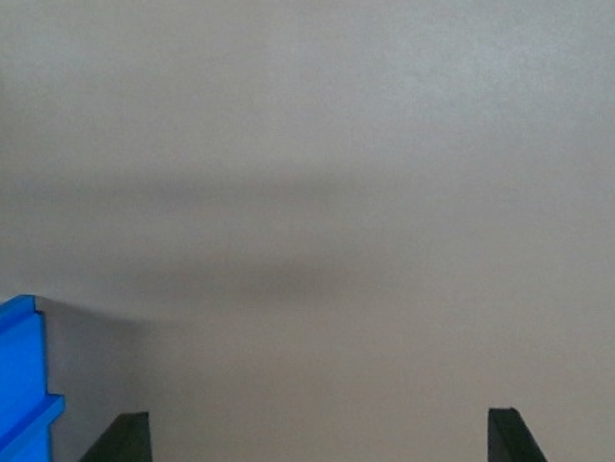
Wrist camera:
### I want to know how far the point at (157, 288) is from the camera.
approximately 62.8cm

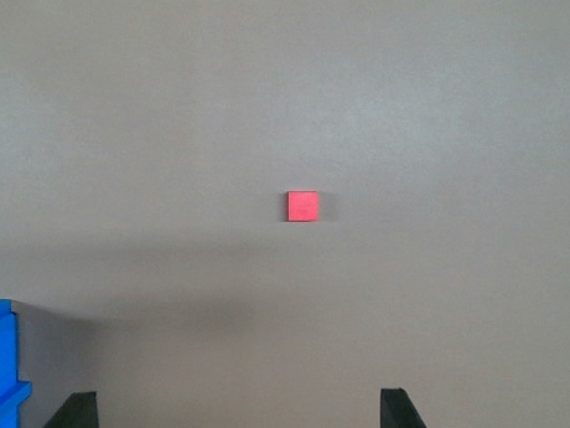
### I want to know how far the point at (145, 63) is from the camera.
approximately 60.0cm

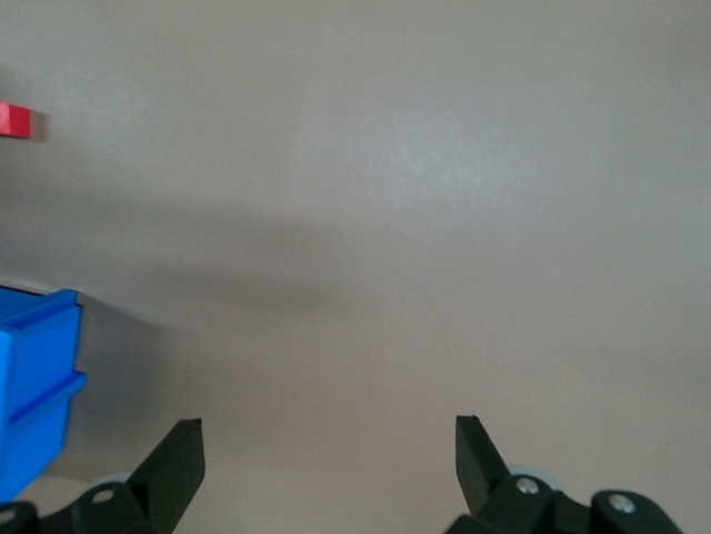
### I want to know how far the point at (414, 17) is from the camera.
approximately 50.5cm

